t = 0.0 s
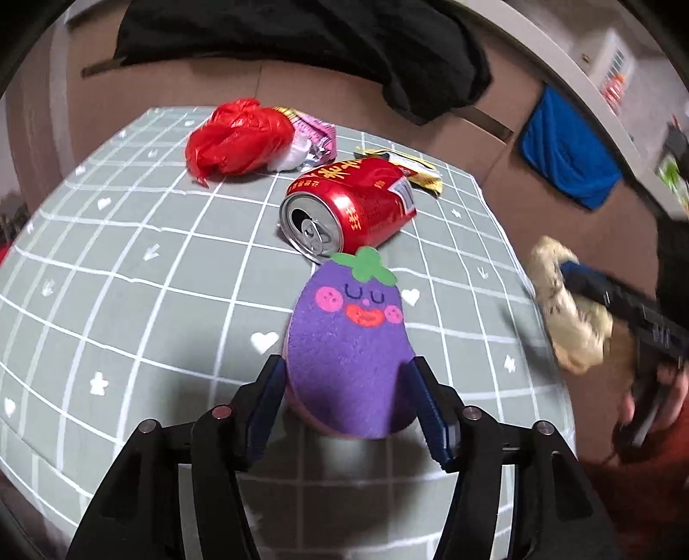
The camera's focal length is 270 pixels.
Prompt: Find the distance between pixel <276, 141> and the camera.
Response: 19.8 centimetres

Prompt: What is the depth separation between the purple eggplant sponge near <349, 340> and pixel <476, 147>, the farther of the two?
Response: 26.0 centimetres

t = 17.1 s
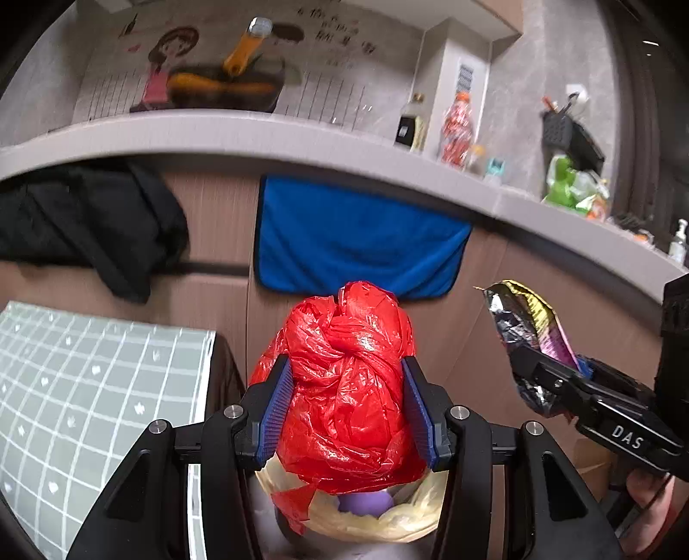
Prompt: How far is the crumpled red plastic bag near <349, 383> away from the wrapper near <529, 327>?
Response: 11.5 centimetres

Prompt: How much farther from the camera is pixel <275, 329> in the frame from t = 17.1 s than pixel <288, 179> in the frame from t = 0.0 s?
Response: 18.7 centimetres

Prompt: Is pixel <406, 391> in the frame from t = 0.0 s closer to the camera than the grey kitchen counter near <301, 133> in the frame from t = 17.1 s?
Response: Yes

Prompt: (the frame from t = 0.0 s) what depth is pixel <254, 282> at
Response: 16.3 centimetres

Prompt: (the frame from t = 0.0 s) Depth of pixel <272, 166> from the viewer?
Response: 23.3 centimetres

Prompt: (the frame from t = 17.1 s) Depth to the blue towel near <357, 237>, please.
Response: 38.5 centimetres

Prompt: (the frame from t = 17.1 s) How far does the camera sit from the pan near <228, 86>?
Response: 37.4 centimetres

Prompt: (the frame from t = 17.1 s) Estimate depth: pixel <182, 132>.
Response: 24.0 centimetres

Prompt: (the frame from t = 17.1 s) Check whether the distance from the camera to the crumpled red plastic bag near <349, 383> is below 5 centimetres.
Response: No

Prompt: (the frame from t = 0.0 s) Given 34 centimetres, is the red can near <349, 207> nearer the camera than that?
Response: Yes

